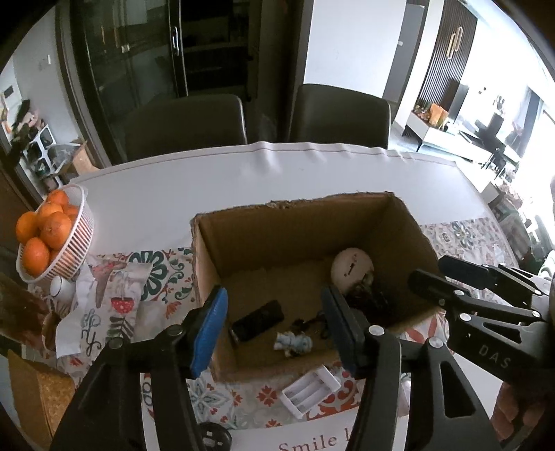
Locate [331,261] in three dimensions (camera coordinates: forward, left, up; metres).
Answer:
(0.328, -0.089, -0.040)

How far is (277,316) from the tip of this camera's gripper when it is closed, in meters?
0.14

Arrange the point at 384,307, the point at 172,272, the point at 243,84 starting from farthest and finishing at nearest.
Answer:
the point at 243,84 → the point at 172,272 → the point at 384,307

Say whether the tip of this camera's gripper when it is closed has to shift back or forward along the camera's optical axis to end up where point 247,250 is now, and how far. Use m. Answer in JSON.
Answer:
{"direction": "forward", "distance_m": 0.125}

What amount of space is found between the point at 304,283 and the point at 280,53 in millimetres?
1456

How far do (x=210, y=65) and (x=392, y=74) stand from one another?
281.5 centimetres

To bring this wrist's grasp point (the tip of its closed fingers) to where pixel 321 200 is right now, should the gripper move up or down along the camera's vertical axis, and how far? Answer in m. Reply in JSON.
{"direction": "up", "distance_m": 0.071}

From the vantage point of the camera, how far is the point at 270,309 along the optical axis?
24.9cm

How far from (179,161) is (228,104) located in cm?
19.7

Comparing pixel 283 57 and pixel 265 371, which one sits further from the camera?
pixel 283 57

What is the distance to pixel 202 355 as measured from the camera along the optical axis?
7.2 cm

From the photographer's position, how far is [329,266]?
32.6cm

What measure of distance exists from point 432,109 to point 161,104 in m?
2.72

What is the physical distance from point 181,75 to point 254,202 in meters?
1.19

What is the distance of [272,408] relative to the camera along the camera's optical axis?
0.21 m

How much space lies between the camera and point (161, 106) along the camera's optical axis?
0.45 metres

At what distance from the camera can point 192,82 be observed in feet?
3.75

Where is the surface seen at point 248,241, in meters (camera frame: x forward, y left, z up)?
(0.238, 0.030, -0.007)

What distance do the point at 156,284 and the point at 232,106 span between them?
18.23 inches

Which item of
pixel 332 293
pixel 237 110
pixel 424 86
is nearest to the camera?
pixel 332 293

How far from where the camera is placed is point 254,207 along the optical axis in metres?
0.20

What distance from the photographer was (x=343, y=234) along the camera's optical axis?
27.7 cm

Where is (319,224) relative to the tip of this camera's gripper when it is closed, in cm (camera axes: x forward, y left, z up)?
(11.2, -5.2, 4.8)

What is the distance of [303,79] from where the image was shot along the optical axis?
3.363 feet

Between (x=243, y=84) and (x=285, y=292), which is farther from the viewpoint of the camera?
(x=243, y=84)

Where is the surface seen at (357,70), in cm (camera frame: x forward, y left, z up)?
(98.1, -52.2, 105.2)

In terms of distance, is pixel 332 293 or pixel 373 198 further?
pixel 373 198
